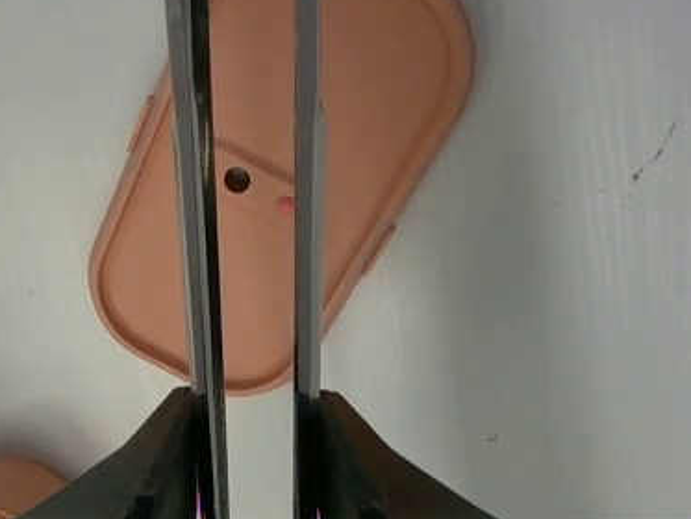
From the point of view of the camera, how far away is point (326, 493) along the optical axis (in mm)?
120

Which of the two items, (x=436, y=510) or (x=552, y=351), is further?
(x=552, y=351)

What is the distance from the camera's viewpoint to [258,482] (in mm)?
334

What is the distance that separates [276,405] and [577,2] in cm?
19.4

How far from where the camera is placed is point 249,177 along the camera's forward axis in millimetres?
273

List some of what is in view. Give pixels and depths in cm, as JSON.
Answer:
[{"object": "lid", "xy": [369, 78], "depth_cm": 25.8}]

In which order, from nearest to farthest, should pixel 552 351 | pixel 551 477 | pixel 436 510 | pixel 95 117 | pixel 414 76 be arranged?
pixel 436 510 → pixel 414 76 → pixel 95 117 → pixel 552 351 → pixel 551 477

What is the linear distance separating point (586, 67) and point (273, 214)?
0.121 metres

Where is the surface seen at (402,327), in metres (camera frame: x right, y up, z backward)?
(0.023, -0.028, -0.302)

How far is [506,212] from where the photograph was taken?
28.3 centimetres

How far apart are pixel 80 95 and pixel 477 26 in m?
0.149

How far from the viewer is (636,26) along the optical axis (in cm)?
25.9

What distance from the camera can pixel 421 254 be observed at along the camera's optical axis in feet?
0.954

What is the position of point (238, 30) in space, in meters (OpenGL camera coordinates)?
(-0.038, 0.079, -0.254)

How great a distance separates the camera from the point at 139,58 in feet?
0.889

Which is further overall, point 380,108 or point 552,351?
point 552,351

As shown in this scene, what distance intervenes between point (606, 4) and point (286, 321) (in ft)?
0.527

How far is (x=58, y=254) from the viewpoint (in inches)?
11.83
